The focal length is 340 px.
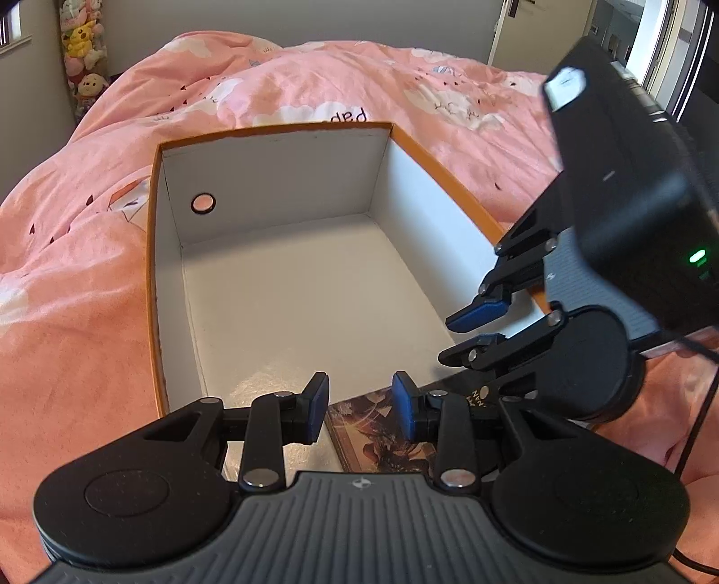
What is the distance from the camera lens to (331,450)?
0.211 meters

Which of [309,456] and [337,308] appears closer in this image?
[309,456]

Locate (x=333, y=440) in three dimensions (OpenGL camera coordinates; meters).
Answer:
(-0.018, -0.093, -0.209)

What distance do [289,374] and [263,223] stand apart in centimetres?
16.4

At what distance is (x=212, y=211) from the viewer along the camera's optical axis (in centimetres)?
28.9

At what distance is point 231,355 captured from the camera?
249 mm

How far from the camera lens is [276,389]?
0.240 m

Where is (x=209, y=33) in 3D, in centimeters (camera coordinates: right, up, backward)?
(-42.6, 75.4, -64.5)

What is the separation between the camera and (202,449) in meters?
0.067

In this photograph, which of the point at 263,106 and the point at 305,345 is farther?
the point at 263,106

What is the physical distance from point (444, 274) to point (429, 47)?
80.44 inches

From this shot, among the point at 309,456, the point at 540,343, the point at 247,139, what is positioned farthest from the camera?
the point at 247,139

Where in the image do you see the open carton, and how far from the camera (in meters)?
(287, 188), 0.308 meters

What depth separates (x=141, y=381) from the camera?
18.4 centimetres

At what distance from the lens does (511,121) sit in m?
0.630

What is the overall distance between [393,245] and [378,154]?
98 millimetres

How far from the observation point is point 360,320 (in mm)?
292

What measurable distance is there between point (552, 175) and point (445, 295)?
15.89 inches
